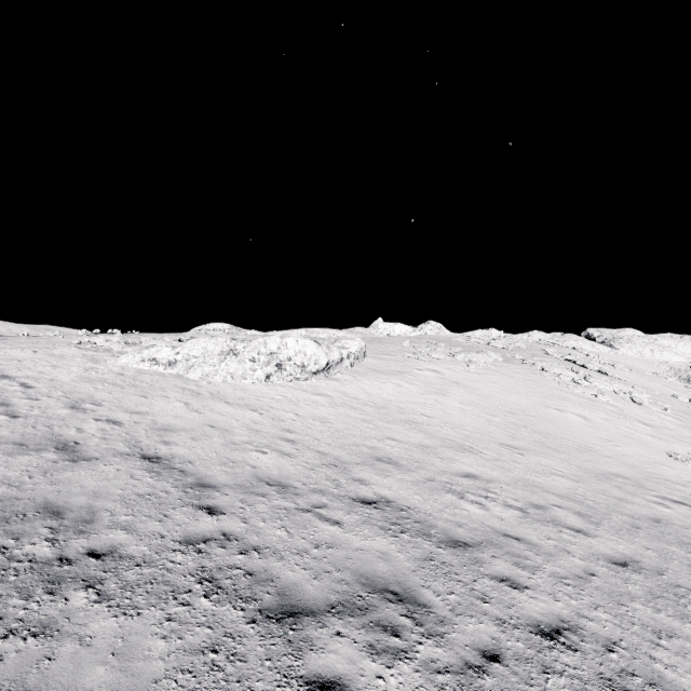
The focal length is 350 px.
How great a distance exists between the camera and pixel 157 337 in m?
25.5

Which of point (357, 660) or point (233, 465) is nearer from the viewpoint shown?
point (357, 660)

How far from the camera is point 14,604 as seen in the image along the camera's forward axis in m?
4.17

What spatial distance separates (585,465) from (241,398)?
1492cm

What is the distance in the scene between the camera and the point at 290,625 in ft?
14.8

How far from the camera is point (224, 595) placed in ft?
15.9

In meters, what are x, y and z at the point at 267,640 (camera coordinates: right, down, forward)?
(-0.96, 3.62, 4.24)

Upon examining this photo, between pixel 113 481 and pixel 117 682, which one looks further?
pixel 113 481

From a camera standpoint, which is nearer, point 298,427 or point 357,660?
point 357,660

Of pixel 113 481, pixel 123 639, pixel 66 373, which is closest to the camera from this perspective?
pixel 123 639

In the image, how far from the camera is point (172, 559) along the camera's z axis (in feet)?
17.7

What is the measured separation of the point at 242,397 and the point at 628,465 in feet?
56.8

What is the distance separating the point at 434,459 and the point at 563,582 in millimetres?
5566

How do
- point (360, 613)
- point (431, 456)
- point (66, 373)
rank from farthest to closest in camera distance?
point (66, 373)
point (431, 456)
point (360, 613)

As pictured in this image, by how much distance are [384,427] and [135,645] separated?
11660 millimetres

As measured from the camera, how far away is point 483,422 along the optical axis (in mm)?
17156

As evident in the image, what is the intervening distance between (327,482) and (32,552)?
19.3ft

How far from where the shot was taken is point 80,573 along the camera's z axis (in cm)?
482

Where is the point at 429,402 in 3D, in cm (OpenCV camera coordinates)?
(463, 314, 1911)

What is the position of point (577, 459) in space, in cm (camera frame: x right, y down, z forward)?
(985, 484, 1469)

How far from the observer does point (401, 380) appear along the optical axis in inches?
872

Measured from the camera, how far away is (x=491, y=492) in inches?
407

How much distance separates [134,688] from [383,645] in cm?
283
